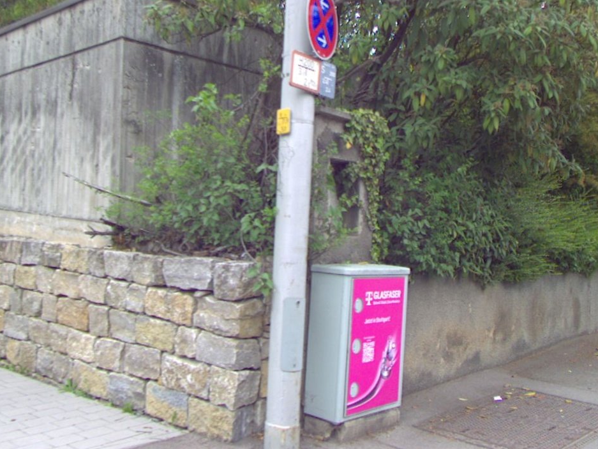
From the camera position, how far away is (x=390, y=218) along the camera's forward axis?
5.00 m

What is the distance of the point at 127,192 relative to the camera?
5106 mm

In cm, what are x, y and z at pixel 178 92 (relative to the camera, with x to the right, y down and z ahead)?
(-117, -121, 603)

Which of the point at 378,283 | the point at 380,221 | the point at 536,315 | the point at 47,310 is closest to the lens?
the point at 378,283

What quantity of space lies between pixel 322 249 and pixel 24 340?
326 centimetres

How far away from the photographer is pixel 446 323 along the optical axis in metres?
5.80

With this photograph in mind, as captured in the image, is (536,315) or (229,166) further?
(536,315)

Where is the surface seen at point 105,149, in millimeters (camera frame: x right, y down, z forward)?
(-1776, -666, 5689)

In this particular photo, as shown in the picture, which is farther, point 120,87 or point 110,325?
point 120,87

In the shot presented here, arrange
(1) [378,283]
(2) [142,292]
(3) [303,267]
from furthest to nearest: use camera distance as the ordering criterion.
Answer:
(2) [142,292] > (1) [378,283] > (3) [303,267]

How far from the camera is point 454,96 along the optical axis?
595 cm

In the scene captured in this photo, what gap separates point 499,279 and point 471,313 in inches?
23.3

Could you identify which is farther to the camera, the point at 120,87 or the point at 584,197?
the point at 584,197

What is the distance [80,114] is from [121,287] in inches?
79.5

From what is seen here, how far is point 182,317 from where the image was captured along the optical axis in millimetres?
4419

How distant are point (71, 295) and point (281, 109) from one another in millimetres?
2672

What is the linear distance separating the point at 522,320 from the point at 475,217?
6.21 feet

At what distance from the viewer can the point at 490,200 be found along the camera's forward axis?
599 cm

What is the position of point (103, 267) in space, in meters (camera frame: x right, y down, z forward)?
(-1.60, 0.34, 5.04)

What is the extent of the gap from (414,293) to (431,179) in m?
0.91

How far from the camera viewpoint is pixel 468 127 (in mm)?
5794

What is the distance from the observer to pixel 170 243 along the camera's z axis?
481 cm

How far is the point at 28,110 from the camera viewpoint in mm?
6662
